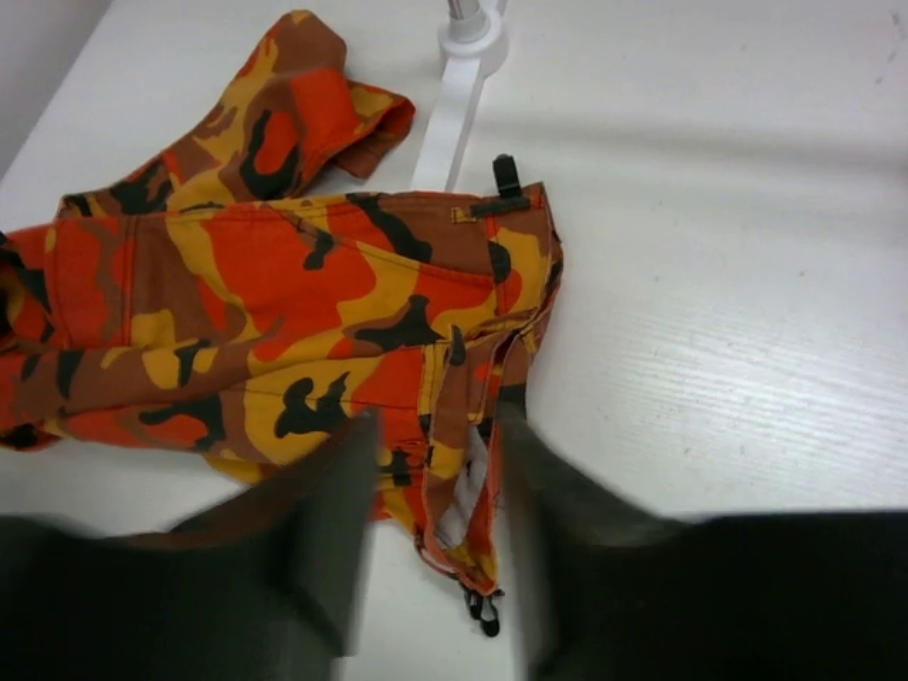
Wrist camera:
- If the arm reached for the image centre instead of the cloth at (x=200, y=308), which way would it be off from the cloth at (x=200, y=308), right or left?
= right
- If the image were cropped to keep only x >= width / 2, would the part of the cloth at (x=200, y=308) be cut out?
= yes
